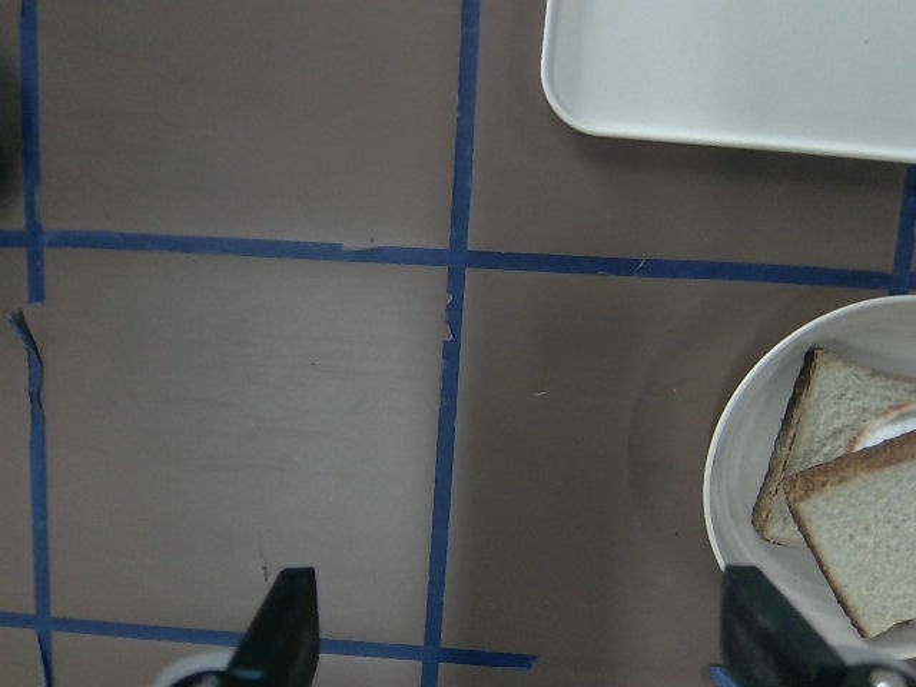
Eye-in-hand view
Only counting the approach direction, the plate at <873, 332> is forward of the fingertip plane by 174mm.
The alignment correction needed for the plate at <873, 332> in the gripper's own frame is 193mm right and 46mm up.
